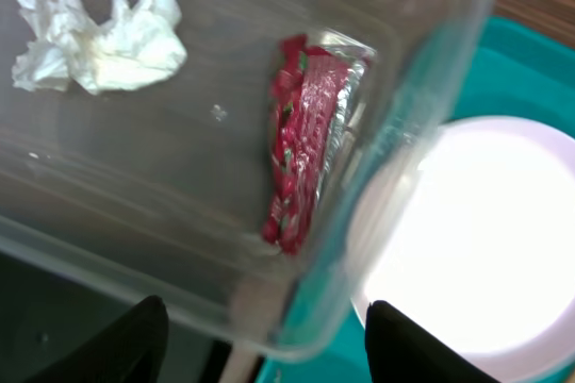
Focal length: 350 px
**To get the tissue out of the picture by the longest sideways route, do I slide it right or left?**
Right

**To back off from the tissue, should the gripper head left or right in the camera's view?**
Right

**If only the left half of the picture were kept, would the part of the teal tray at 534,80 be cropped out?**
Yes

